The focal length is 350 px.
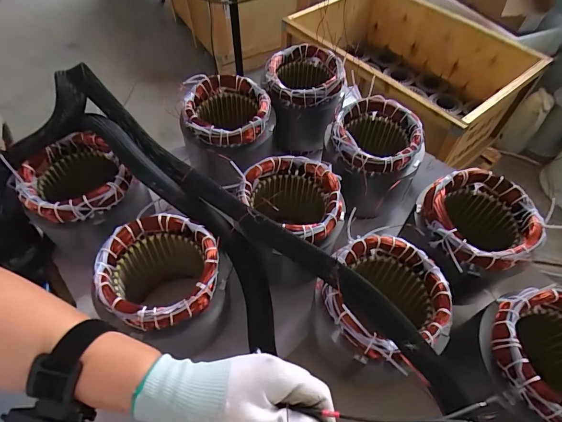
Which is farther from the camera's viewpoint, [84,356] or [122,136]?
[122,136]

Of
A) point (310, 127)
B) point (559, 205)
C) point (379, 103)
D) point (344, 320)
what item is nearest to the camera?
point (344, 320)

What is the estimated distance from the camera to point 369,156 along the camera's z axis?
0.494 m

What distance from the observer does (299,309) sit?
0.525 m

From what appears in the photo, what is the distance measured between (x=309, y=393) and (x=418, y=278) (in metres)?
0.222

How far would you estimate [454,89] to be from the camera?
1452mm

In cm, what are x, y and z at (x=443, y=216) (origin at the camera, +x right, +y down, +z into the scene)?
(21.4, 0.7, 45.5)

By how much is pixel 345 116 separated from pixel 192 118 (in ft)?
0.787

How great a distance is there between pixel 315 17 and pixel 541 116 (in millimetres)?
1055

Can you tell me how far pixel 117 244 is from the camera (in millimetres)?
410

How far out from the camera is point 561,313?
39.4 cm

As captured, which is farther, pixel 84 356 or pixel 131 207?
pixel 131 207

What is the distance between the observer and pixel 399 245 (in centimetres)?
41.5

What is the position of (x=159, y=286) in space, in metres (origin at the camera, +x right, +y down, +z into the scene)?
(-0.189, 0.117, 0.538)

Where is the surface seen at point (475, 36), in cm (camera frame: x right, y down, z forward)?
(72.0, -64.6, 128.4)

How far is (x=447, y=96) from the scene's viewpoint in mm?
1462

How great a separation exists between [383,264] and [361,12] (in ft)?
4.879

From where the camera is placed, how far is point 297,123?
2.028ft

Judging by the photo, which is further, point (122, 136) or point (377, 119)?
point (377, 119)

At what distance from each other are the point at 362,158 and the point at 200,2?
3.575 feet

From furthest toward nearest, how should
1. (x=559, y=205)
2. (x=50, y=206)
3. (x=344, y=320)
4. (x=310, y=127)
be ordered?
(x=559, y=205) → (x=310, y=127) → (x=50, y=206) → (x=344, y=320)

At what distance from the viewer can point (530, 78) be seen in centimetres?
118.9

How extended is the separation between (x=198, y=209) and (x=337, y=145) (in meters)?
0.228
